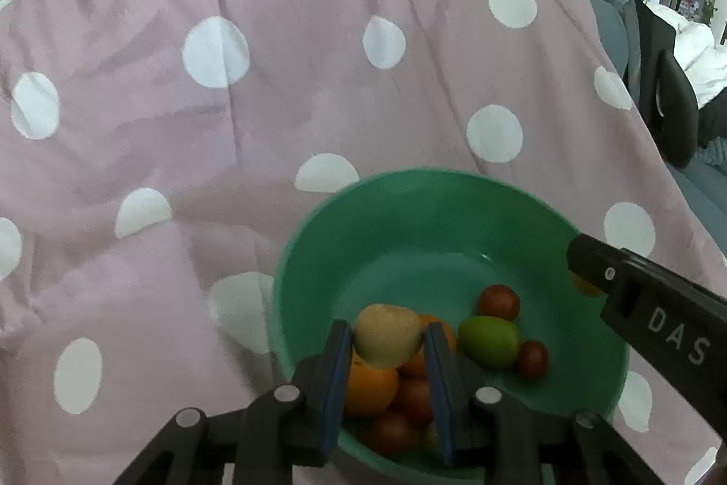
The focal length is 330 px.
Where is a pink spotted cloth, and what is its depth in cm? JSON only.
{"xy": [266, 53], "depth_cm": 26.5}
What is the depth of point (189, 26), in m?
0.204
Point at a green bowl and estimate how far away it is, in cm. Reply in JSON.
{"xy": [422, 240], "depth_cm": 26.4}
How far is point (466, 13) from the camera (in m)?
0.325
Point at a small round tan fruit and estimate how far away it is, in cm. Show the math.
Position in the image: (389, 333)
Opposite edges: (386, 368), (389, 305)
Apparent size = √((389 - 386)² + (368 - 305)²) = 63 px
Actual size ≈ 2.4 cm
Depth = focal length × actual size / apparent size = 330 × 2.4 / 63 = 12.6 cm
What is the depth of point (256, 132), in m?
0.307
